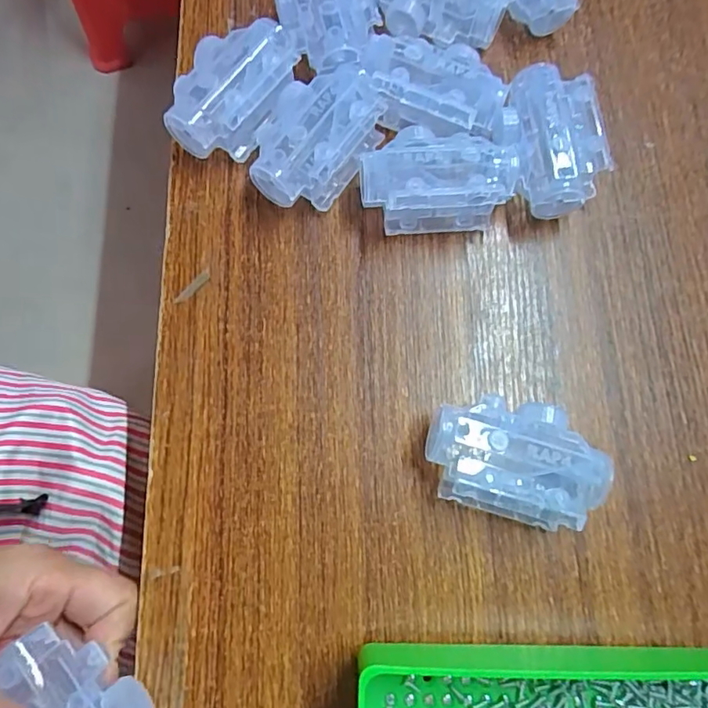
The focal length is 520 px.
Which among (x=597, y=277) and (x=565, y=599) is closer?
(x=565, y=599)

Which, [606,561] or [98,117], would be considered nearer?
[606,561]

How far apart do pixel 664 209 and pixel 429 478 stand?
179 millimetres

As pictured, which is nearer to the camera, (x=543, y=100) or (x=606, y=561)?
(x=606, y=561)

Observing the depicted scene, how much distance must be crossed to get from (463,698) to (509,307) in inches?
6.32

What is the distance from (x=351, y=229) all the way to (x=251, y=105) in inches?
2.75

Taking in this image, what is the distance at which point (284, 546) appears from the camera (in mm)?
214

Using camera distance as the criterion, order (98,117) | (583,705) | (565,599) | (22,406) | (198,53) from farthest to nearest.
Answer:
(98,117), (22,406), (198,53), (565,599), (583,705)

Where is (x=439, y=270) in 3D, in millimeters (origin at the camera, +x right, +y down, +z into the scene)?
(40, -39, 246)

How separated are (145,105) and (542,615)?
1136 mm

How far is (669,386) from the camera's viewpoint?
0.779 ft

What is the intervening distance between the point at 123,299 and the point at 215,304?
113.0 cm

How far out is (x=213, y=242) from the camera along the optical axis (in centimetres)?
24.2

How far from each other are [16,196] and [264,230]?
1.29 metres

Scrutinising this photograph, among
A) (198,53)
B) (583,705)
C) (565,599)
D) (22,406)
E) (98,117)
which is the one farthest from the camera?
(98,117)

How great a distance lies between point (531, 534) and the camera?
8.57 inches

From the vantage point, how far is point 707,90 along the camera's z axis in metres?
0.28

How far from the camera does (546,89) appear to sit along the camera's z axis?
0.785ft

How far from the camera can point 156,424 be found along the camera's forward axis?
0.22 meters

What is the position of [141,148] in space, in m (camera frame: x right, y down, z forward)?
(-0.455, -0.440, 1.115)

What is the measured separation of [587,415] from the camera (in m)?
0.23

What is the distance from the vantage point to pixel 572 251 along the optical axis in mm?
251

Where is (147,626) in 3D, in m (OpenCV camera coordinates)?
(-0.081, 0.106, 0.204)
